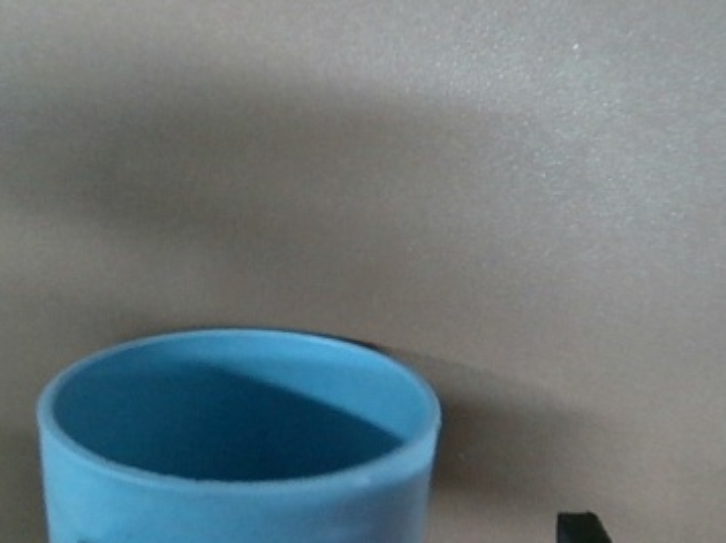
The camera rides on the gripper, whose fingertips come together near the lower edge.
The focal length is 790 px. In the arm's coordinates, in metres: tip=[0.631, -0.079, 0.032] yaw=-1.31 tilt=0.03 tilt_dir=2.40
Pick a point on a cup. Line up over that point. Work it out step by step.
Cup: pixel (232, 527)
Going straight down, the gripper lands at: (328, 533)
Error right in the image ≈ -0.014 m
Error up in the image ≈ 0.016 m
Image right, in the arm's axes = (cos(yaw), sin(yaw)) = (cos(-1.31), sin(-1.31)) = (0.258, -0.966)
Image up, in the arm's axes = (-sin(yaw), cos(yaw)) = (0.966, 0.258)
Move = error right × image right + error up × image up = -0.014 × (0.258, -0.966) + 0.016 × (0.966, 0.258) = (0.012, 0.018) m
Target = tip + move = (0.631, -0.079) + (0.012, 0.018) = (0.643, -0.061) m
Length of the move = √(0.012² + 0.018²) = 0.022 m
Lined up to begin with (within 0.02 m)? 0.022 ≥ 0.02, so no
